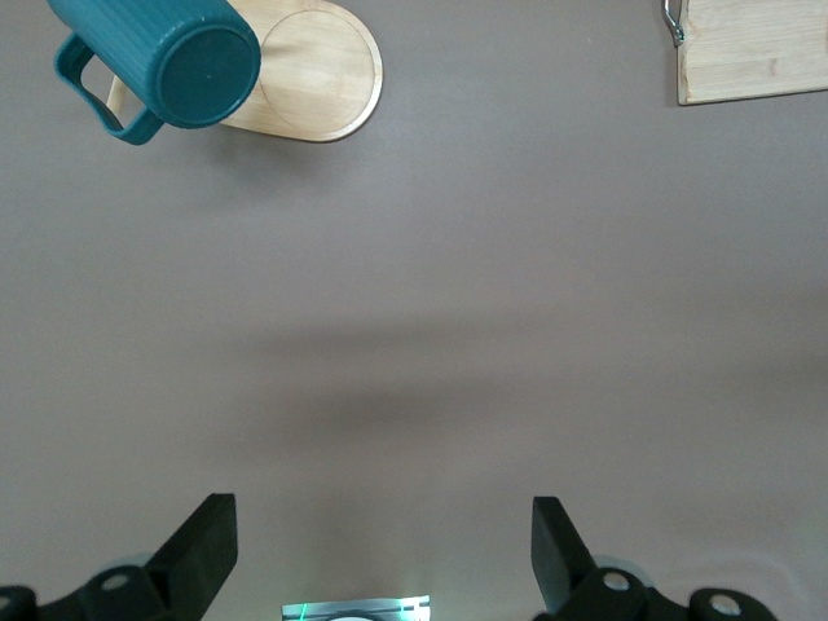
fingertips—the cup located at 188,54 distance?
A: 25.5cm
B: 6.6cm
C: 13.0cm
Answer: A
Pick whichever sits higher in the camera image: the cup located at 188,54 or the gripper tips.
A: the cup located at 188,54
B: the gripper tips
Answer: A
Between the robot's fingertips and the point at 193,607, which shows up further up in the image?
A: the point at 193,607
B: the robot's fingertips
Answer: B
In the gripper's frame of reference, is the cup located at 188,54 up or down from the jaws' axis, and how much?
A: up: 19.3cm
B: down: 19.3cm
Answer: A
